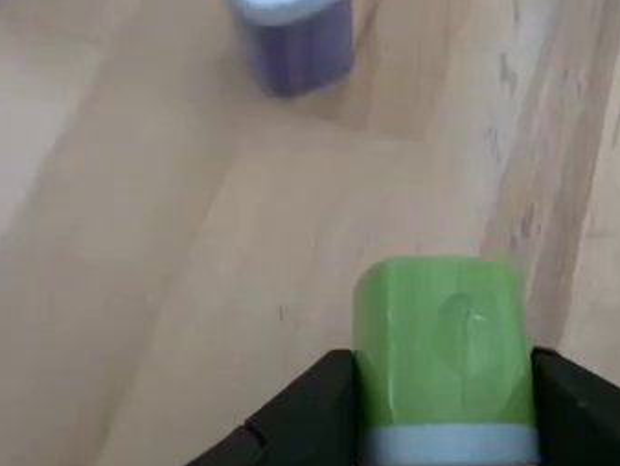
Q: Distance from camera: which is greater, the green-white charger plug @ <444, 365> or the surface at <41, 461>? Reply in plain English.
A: That's the surface at <41, 461>.
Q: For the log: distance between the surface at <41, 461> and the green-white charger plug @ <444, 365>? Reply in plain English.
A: roughly 9.6cm
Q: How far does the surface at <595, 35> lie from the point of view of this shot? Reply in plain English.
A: Depth: 17.1cm.
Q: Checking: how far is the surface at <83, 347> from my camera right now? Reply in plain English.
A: 14.5cm or so.
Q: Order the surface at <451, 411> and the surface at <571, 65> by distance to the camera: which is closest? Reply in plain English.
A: Closer: the surface at <451, 411>
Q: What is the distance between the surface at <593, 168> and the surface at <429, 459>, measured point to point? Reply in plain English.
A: Estimated: 10.3cm.
